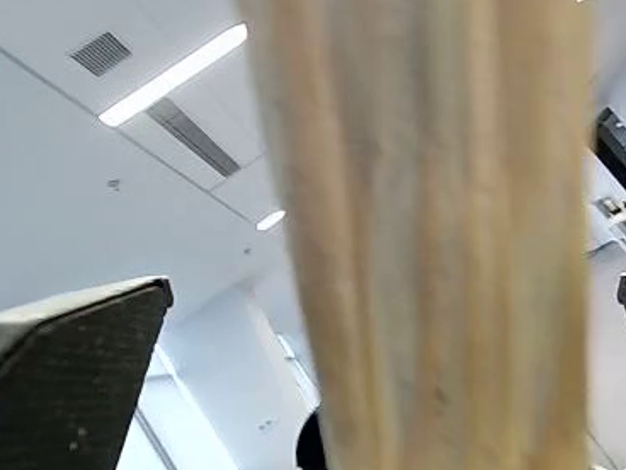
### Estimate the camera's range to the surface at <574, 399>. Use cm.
6.8 centimetres from the camera.

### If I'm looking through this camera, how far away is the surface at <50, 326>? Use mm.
The camera is 71 millimetres from the surface at <50, 326>.

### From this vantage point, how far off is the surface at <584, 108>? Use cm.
7.4 centimetres or so.

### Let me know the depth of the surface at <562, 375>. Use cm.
6.9 centimetres.

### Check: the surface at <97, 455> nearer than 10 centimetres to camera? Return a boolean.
True

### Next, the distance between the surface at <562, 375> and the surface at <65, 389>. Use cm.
My estimate is 6.8 centimetres.

